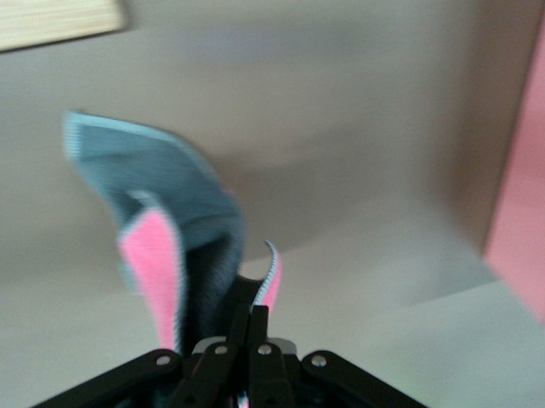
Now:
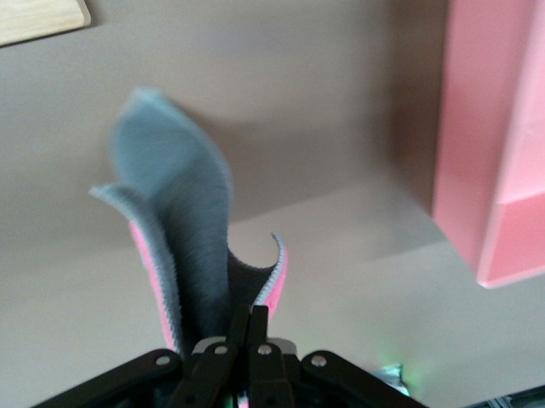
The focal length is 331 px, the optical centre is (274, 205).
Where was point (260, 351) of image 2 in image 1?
on the gripper
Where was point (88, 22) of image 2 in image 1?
[122, 25]
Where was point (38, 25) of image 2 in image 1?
[55, 27]
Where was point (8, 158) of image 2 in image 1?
[2, 192]
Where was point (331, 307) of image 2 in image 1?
[365, 354]
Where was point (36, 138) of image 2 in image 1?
[39, 167]
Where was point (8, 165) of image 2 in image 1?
[1, 200]
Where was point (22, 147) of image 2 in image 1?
[20, 179]
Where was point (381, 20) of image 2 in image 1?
[464, 38]
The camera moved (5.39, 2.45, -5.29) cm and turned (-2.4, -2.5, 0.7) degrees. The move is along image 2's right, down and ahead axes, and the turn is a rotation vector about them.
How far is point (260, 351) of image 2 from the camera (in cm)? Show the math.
Same point in image 1: it moves with the camera, so can't triangulate
Depth ≈ 11.6 cm
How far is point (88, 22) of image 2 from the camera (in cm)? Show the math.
Same point in image 1: (122, 25)
Lens distortion: small
With the camera's turn undone = (122, 25) rotated by (2.4, 2.5, -0.7) degrees = (134, 12)
Disparity in x = 134 − 88 = 46 px
Pixels from centre = 134 − 274 = -140 px
Depth = (focal length × move right − pixels from centre × move ahead) / disparity = (331 × 5.39 − (-140) × (-5.29)) / 46 = (1784.09 − 740.6) / 46 = 1043.49 / 46 = 22.7 cm
